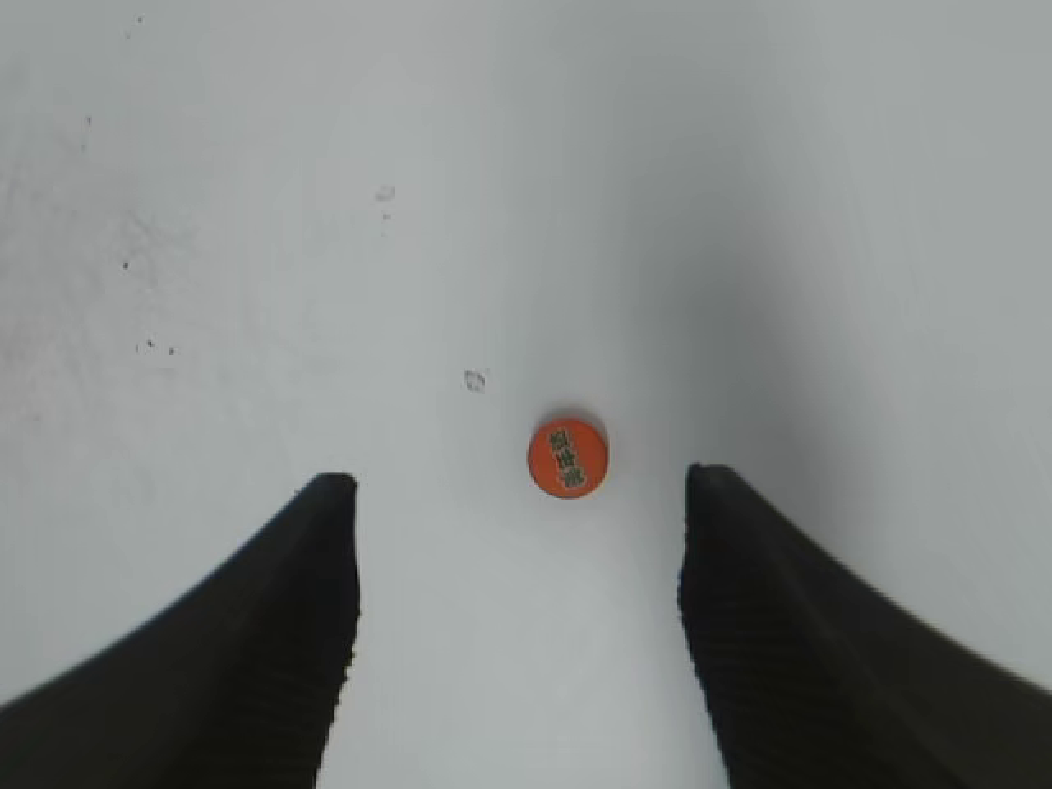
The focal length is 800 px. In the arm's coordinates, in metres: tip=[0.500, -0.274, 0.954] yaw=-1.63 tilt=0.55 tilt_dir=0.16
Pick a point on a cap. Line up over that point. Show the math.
Cap: at (567, 456)
Going straight down, the gripper lands at: (574, 488)
Gap right in the image ≈ -0.002 m
Gap up in the image ≈ 0.011 m
Image right, in the arm's axes = (cos(yaw), sin(yaw)) = (cos(-1.63), sin(-1.63)) = (-0.059, -0.998)
Image up, in the arm's axes = (-sin(yaw), cos(yaw)) = (0.998, -0.059)
Move = gap right × image right + gap up × image up = -0.002 × (-0.059, -0.998) + 0.011 × (0.998, -0.059) = (0.011, 0.001) m
Goal = tip + move = (0.500, -0.274) + (0.011, 0.001) = (0.511, -0.273) m
Length of the move = √(0.011² + 0.001²) = 0.011 m
Lined up already (within 0.02 m)? 0.011 < 0.02, so yes
